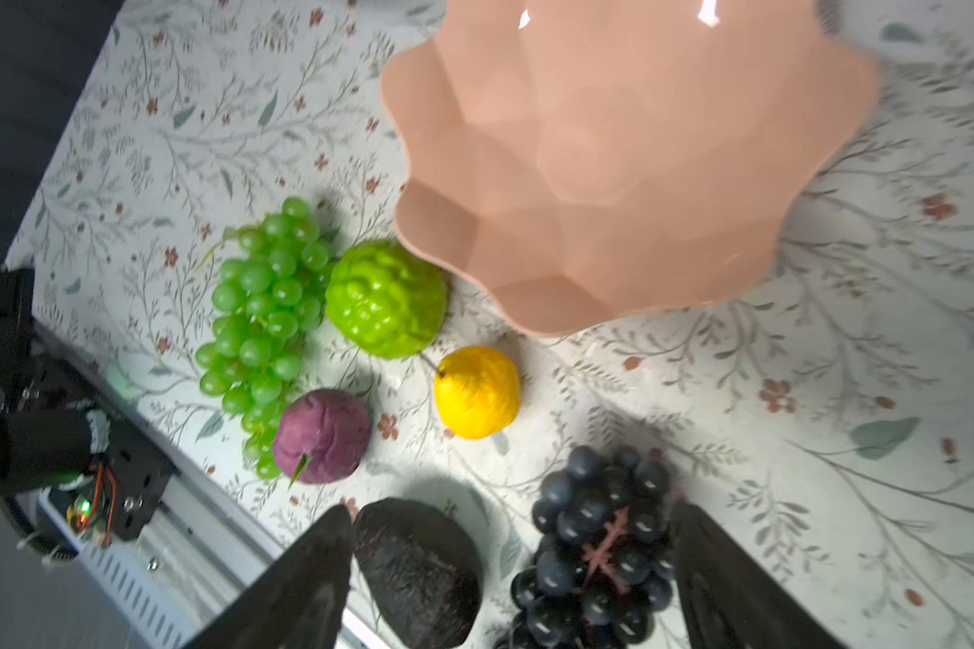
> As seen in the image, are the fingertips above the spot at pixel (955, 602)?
yes
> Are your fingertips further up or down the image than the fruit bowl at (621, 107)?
down
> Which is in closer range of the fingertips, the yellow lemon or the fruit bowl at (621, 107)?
yellow lemon
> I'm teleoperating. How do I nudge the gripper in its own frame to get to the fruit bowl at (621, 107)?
right 7.3 cm, up 7.5 cm, forward 22.9 cm
